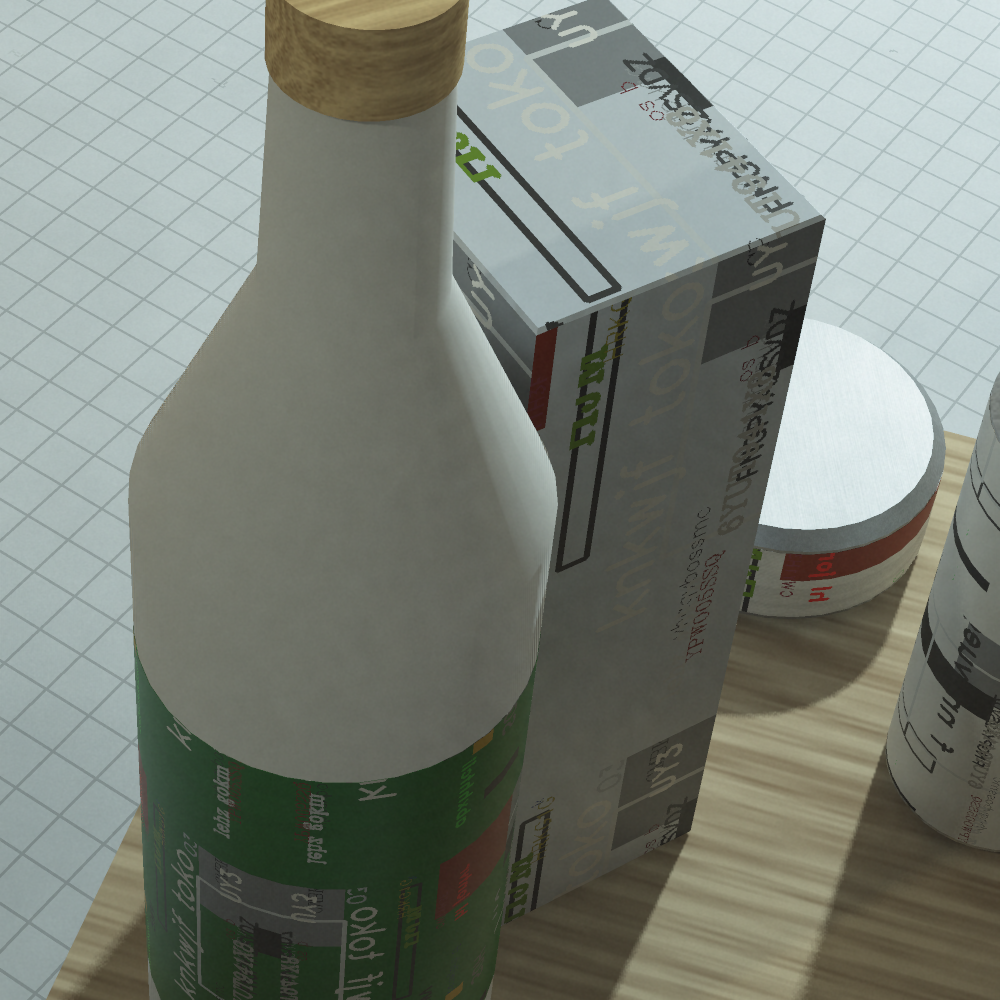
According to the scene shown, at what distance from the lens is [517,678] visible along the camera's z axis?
0.493 m

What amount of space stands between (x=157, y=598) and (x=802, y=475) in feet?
0.873

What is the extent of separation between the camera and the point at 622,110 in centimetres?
52.8

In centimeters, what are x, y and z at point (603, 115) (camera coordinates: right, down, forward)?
(2.0, -7.4, 52.7)

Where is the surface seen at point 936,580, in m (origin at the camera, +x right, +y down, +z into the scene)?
(0.101, 0.019, 0.631)

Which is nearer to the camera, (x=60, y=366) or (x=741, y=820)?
(x=741, y=820)

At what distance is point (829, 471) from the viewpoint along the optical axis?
0.700 meters

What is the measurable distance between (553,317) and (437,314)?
0.178 ft

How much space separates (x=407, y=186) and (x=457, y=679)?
99mm

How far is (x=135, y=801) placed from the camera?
659 millimetres

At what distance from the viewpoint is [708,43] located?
868 millimetres

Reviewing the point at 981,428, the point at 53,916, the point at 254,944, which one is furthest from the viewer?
the point at 53,916

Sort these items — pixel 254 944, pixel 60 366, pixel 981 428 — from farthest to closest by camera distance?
pixel 60 366, pixel 981 428, pixel 254 944

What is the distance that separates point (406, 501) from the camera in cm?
44.7

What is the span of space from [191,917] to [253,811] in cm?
5.0

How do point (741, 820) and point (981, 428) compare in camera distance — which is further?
point (741, 820)

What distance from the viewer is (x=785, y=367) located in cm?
54.1

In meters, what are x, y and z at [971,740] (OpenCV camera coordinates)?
(0.110, 0.056, 0.637)

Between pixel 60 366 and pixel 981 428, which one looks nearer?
pixel 981 428

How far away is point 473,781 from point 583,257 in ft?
0.323

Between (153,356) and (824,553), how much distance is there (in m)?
0.199

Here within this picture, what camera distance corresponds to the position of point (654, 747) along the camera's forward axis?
2.044 feet

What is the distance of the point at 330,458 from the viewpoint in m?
0.442
